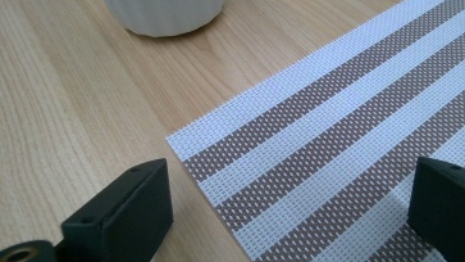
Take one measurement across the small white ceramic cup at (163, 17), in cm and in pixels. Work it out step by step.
Actual size ≈ 4.7 cm
Edge pixels: (115, 17), (214, 17)
Size in the image = 214 − 115 = 99 px
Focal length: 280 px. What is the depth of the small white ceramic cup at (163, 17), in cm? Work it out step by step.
Distance = focal length × actual size ÷ size in the image = 280 × 4.7 ÷ 99 = 13.3 cm
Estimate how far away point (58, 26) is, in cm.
14.6
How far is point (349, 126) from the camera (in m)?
0.117
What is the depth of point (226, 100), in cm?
12.3
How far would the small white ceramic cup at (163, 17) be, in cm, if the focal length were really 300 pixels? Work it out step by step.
Distance = focal length × actual size ÷ size in the image = 300 × 4.7 ÷ 99 = 14.2 cm
